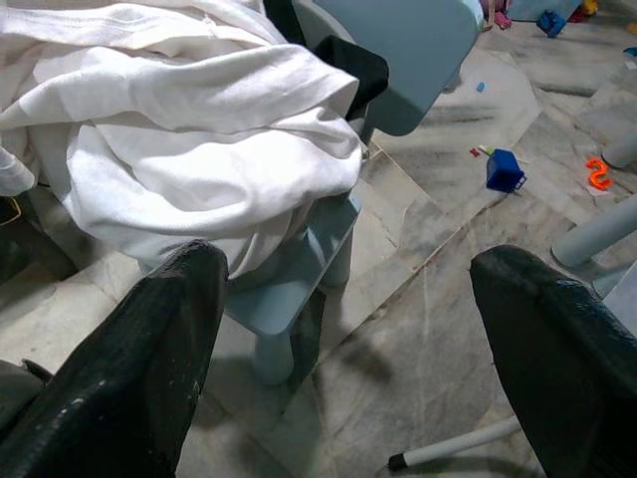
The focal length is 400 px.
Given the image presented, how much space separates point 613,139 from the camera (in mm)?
1263

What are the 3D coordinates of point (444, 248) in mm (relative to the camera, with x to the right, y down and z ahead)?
(315, 29, 1005)

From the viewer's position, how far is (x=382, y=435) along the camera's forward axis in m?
0.797

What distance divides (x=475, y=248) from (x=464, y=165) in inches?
10.25

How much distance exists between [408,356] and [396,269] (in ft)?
0.659

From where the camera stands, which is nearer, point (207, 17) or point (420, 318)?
point (207, 17)

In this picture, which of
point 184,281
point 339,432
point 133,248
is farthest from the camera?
point 339,432

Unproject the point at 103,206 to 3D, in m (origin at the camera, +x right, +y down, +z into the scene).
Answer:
(-0.139, -0.020, 0.263)

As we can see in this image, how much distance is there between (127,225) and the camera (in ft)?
0.861

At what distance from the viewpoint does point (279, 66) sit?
30.3 centimetres

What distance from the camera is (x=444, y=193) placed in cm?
108.4

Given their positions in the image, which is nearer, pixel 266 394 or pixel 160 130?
pixel 160 130

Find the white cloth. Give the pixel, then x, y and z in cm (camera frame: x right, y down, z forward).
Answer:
(179, 119), at (-9.5, -8.0, 27.9)

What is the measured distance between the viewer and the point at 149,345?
2.38 inches

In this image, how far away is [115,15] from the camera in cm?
30.5

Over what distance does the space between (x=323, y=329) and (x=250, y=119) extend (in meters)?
0.653

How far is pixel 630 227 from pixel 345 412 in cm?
72.0

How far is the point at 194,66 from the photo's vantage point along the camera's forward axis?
28.0 centimetres
